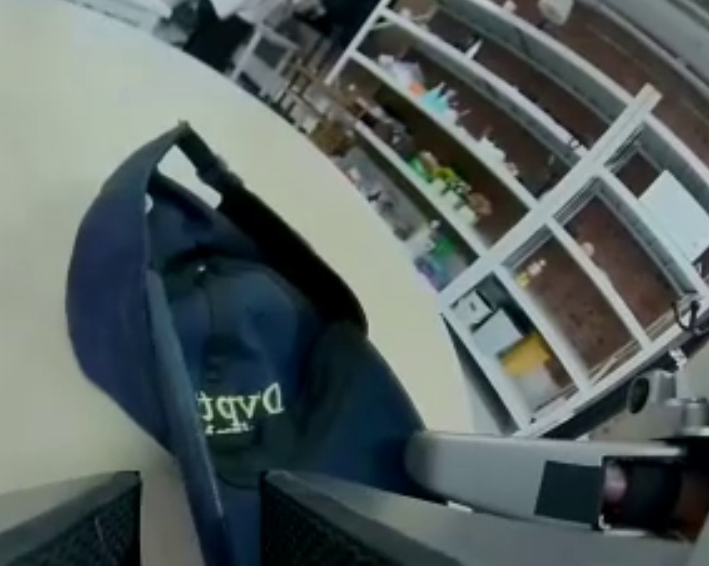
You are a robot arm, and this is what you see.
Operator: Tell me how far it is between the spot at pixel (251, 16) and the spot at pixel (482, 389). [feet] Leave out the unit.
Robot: 8.6
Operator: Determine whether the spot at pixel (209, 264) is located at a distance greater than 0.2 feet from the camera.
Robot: Yep.
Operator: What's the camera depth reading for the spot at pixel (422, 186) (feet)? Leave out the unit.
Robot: 9.1
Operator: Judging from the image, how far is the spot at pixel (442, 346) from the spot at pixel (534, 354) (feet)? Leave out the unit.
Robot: 7.8
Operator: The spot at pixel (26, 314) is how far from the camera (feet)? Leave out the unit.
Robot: 0.4
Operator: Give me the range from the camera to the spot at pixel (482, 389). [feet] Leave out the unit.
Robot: 8.8
